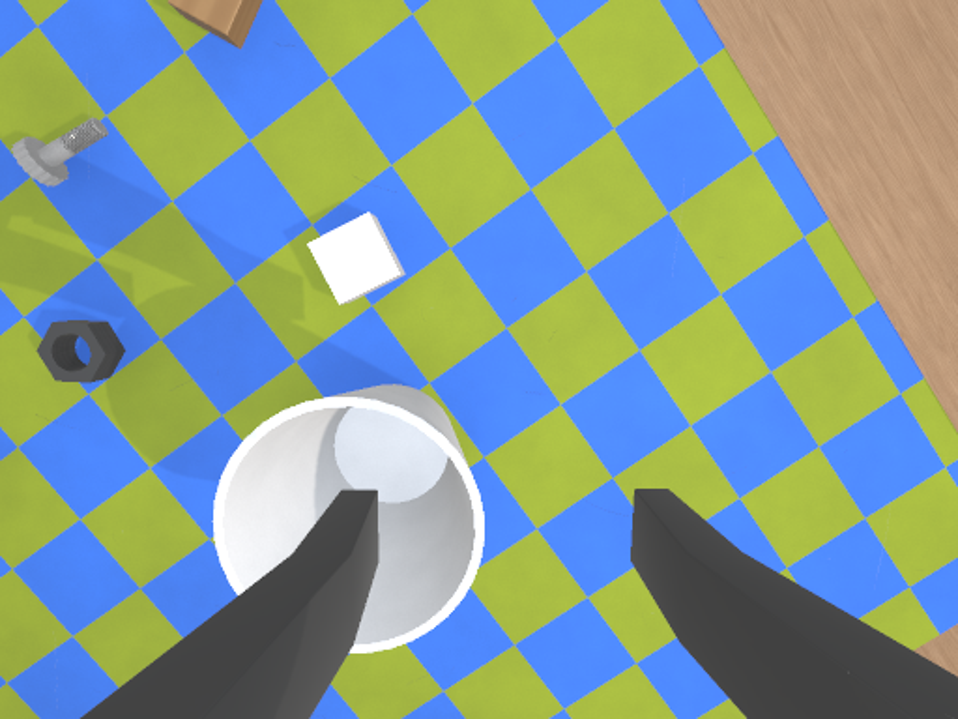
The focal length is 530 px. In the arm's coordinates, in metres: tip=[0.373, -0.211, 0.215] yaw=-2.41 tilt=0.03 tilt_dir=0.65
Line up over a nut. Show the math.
Nut: pixel (66, 352)
Spot straight below the gripper: (491, 401)
Error right in the picture ≈ -0.189 m
Error up in the picture ≈ 0.021 m
Picture right, in the arm's axes = (cos(yaw), sin(yaw)) = (cos(-2.41), sin(-2.41)) = (-0.744, -0.668)
Picture up, in the arm's axes = (-sin(yaw), cos(yaw)) = (0.668, -0.744)
Move = error right * picture right + error up * picture up = -0.189 * (-0.744, -0.668) + 0.021 * (0.668, -0.744) = (0.155, 0.111) m
Goal = tip + move = (0.373, -0.211) + (0.155, 0.111) = (0.528, -0.100) m
Length of the move = sqrt(0.155^2 + 0.111^2) = 0.191 m
Lined up already (within 0.02 m)? 0.191 >= 0.02, so no
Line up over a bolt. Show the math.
Bolt: pixel (55, 154)
Spot straight below the gripper: (491, 401)
Error right in the picture ≈ -0.181 m
Error up in the picture ≈ 0.104 m
Picture right, in the arm's axes = (cos(yaw), sin(yaw)) = (cos(-2.41), sin(-2.41)) = (-0.744, -0.668)
Picture up, in the arm's axes = (-sin(yaw), cos(yaw)) = (0.668, -0.744)
Move = error right * picture right + error up * picture up = -0.181 * (-0.744, -0.668) + 0.104 * (0.668, -0.744) = (0.204, 0.044) m
Goal = tip + move = (0.373, -0.211) + (0.204, 0.044) = (0.577, -0.167) m
Length of the move = sqrt(0.204^2 + 0.044^2) = 0.209 m
Lined up already (within 0.02 m)? 0.209 >= 0.02, so no
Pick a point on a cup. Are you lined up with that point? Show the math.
Cup: pixel (360, 455)
Spot straight below the gripper: (491, 401)
Error right in the picture ≈ -0.060 m
Error up in the picture ≈ -0.025 m
Picture right, in the arm's axes = (cos(yaw), sin(yaw)) = (cos(-2.41), sin(-2.41)) = (-0.744, -0.668)
Picture up, in the arm's axes = (-sin(yaw), cos(yaw)) = (0.668, -0.744)
Move = error right * picture right + error up * picture up = -0.060 * (-0.744, -0.668) + (-0.025) * (0.668, -0.744) = (0.028, 0.059) m
Goal = tip + move = (0.373, -0.211) + (0.028, 0.059) = (0.401, -0.152) m
Length of the move = sqrt(0.028^2 + 0.059^2) = 0.065 m
Lined up (within 0.02 m)? 0.065 >= 0.02, so no
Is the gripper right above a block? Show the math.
Block: pixel (356, 259)
Spot straight below the gripper: (491, 401)
Error right in the picture ≈ -0.057 m
Error up in the picture ≈ 0.063 m
Picture right, in the arm's axes = (cos(yaw), sin(yaw)) = (cos(-2.41), sin(-2.41)) = (-0.744, -0.668)
Picture up, in the arm's axes = (-sin(yaw), cos(yaw)) = (0.668, -0.744)
Move = error right * picture right + error up * picture up = -0.057 * (-0.744, -0.668) + 0.063 * (0.668, -0.744) = (0.084, -0.009) m
Goal = tip + move = (0.373, -0.211) + (0.084, -0.009) = (0.457, -0.220) m
Length of the move = sqrt(0.084^2 + (-0.009)^2) = 0.084 m
Lined up (within 0.02 m)? 0.084 >= 0.02, so no
